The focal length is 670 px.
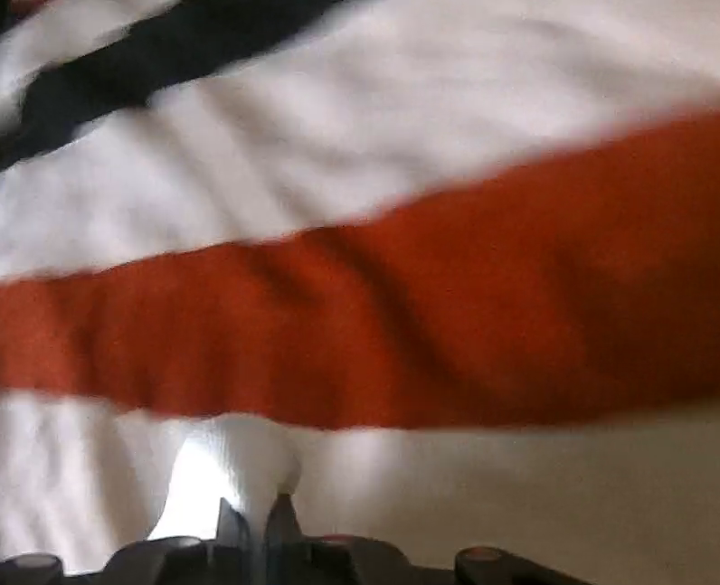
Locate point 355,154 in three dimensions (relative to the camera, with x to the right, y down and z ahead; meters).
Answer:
(-0.001, -0.055, 0.265)

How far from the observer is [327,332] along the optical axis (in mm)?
240

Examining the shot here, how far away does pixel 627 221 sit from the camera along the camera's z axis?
0.604ft

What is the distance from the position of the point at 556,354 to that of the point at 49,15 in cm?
52.8

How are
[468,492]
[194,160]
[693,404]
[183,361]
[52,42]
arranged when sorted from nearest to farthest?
[693,404], [468,492], [183,361], [194,160], [52,42]

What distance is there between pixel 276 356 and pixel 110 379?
0.117 metres

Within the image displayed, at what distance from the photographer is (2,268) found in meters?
0.439

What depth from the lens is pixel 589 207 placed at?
0.635 feet

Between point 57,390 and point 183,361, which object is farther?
point 57,390

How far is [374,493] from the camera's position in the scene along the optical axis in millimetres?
203

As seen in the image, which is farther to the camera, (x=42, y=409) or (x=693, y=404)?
(x=42, y=409)

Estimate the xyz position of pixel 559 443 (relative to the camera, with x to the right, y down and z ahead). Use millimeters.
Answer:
(55, 39, 175)

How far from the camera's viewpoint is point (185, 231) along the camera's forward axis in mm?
319

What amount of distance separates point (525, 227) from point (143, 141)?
0.820ft

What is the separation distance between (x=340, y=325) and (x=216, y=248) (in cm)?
9.0

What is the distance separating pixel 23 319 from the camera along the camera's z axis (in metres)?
0.398

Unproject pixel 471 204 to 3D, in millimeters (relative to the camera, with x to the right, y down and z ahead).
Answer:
(37, -29, 221)

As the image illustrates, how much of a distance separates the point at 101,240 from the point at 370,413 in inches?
8.95

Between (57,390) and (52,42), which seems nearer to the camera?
(57,390)

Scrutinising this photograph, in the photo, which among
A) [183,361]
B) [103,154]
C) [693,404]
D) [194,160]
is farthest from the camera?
[103,154]

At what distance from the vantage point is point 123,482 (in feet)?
0.929

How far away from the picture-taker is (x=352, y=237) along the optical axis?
0.249 metres

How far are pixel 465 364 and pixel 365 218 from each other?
7.4 cm
